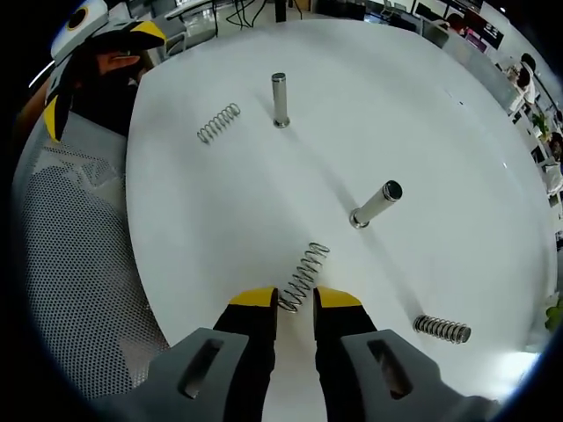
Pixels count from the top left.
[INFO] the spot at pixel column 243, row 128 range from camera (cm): 18
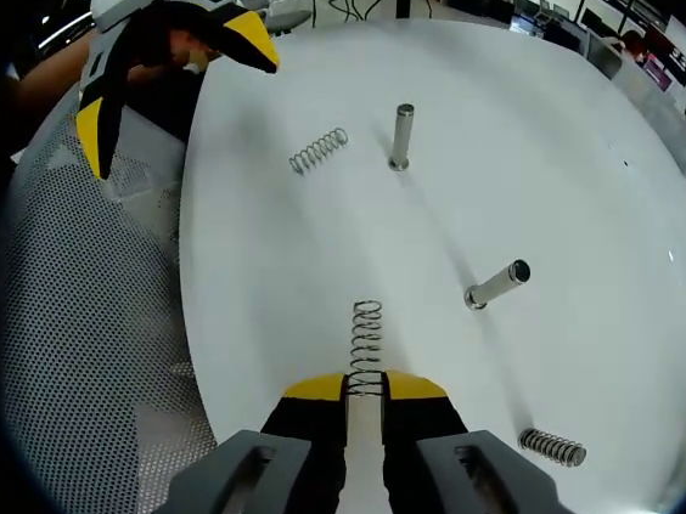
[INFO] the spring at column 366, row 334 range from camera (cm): 15
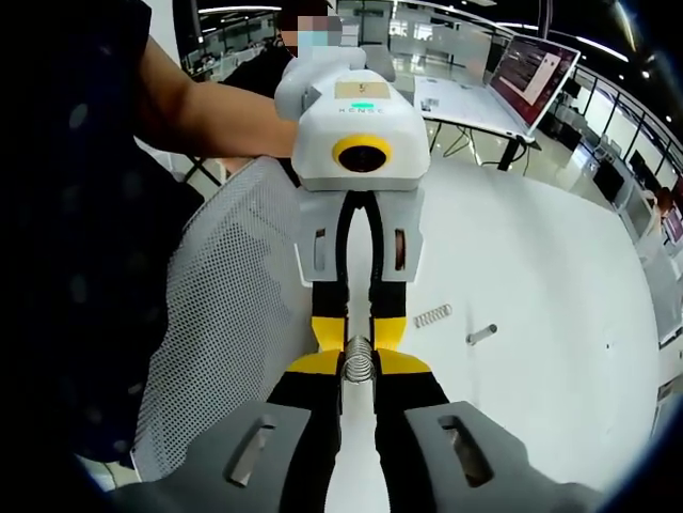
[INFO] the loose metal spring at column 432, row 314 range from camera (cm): 28
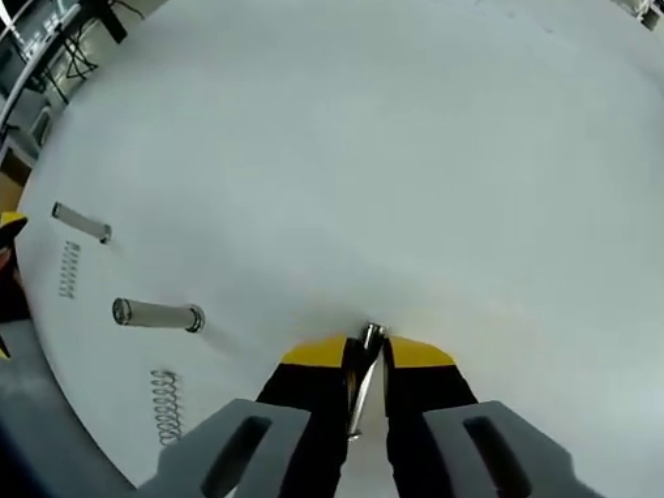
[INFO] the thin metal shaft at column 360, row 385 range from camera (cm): 12
